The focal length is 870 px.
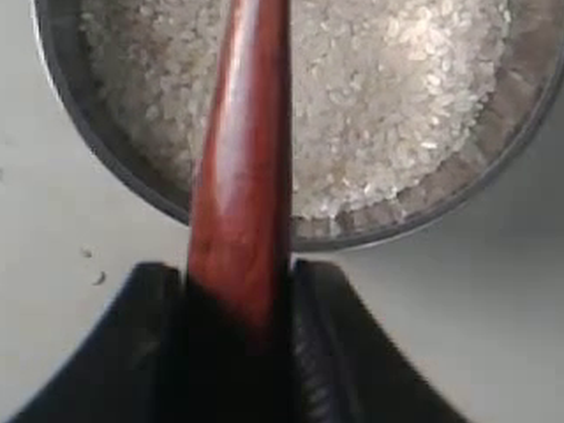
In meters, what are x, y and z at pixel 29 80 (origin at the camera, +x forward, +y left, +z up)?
(0.279, 0.083, 0.043)

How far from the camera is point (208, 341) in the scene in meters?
0.10

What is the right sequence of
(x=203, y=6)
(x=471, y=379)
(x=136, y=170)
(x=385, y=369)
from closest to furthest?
(x=385, y=369) < (x=136, y=170) < (x=203, y=6) < (x=471, y=379)

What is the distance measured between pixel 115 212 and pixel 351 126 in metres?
0.09

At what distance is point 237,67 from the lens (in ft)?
0.34

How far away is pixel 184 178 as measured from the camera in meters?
0.24

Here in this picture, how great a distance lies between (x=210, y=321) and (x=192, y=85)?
0.15m

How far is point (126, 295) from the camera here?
10.6 cm

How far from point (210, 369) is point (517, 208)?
0.634ft

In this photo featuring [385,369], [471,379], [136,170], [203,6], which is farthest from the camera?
[471,379]

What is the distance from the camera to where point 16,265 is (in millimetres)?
276

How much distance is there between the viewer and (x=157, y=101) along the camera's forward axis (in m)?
0.24

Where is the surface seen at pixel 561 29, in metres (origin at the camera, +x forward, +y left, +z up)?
(0.220, -0.071, 0.046)

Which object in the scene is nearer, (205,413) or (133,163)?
(205,413)

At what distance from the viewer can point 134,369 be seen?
0.292 feet

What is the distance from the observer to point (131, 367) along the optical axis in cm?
8.9

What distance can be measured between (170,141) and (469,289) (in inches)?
4.16

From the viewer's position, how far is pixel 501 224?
278mm

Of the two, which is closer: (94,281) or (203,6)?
(203,6)

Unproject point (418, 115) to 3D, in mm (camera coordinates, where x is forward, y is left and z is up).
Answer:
(240, -38, 26)

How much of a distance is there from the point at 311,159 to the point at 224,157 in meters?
0.14

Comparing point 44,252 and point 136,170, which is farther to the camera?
point 44,252

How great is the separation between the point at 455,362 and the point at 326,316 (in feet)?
0.60
